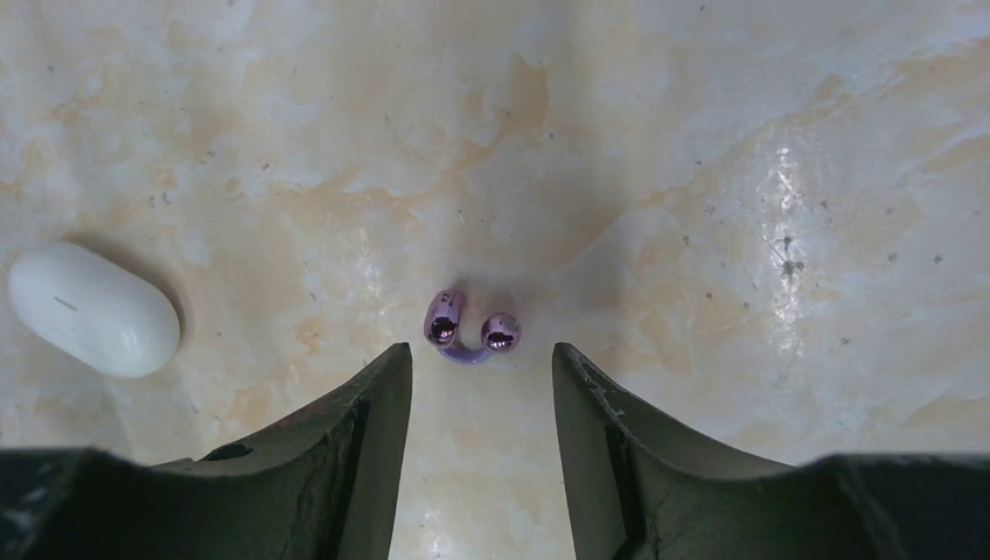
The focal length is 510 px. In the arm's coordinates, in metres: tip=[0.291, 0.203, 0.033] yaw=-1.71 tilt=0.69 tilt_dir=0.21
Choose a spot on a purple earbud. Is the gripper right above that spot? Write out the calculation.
Purple earbud: pixel (502, 334)
Where the gripper would land: (489, 344)
Error right in the image ~ 0.005 m
Error up in the image ~ 0.004 m
Image right, in the arm's axes = (cos(yaw), sin(yaw)) = (cos(-1.71), sin(-1.71)) = (-0.139, -0.990)
Image up, in the arm's axes = (-sin(yaw), cos(yaw)) = (0.990, -0.139)
Move = error right * image right + error up * image up = 0.005 * (-0.139, -0.990) + 0.004 * (0.990, -0.139) = (0.003, -0.006) m
Goal = tip + move = (0.291, 0.203) + (0.003, -0.006) = (0.294, 0.197) m
Length of the move = sqrt(0.003**2 + (-0.006)**2) = 0.007 m
Lined up (within 0.02 m)? 0.007 < 0.02, so yes
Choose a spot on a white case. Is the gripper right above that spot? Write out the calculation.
White case: pixel (95, 309)
Where the gripper would land: (489, 344)
Error right in the image ~ -0.144 m
Error up in the image ~ 0.002 m
Image right, in the arm's axes = (cos(yaw), sin(yaw)) = (cos(-1.71), sin(-1.71)) = (-0.139, -0.990)
Image up, in the arm's axes = (-sin(yaw), cos(yaw)) = (0.990, -0.139)
Move = error right * image right + error up * image up = -0.144 * (-0.139, -0.990) + 0.002 * (0.990, -0.139) = (0.022, 0.142) m
Goal = tip + move = (0.291, 0.203) + (0.022, 0.142) = (0.313, 0.345) m
Length of the move = sqrt(0.022**2 + 0.142**2) = 0.144 m
Lined up (within 0.02 m)? 0.144 >= 0.02, so no
